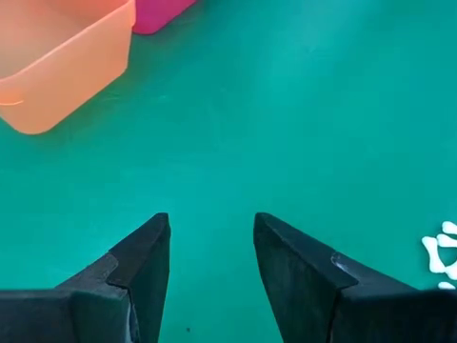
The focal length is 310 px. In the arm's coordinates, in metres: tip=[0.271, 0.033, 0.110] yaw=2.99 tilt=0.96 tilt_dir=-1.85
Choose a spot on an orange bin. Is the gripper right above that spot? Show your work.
Orange bin: at (38, 67)
Spot straight below the gripper: (173, 293)
Offset right in the image ≈ -0.091 m
Offset up in the image ≈ 0.107 m
Image right, in the arm's axes = (cos(yaw), sin(yaw)) = (cos(2.99), sin(2.99)) = (-0.989, 0.151)
Image up, in the arm's axes = (-sin(yaw), cos(yaw)) = (-0.151, -0.989)
Move = offset right * image right + offset up * image up = -0.091 * (-0.989, 0.151) + 0.107 * (-0.151, -0.989) = (0.074, -0.120) m
Goal = tip + move = (0.271, 0.033) + (0.074, -0.120) = (0.345, -0.087) m
Distance to move = sqrt(0.074^2 + (-0.120)^2) = 0.141 m
Lined up (within 0.02 m)? 0.141 >= 0.02, so no
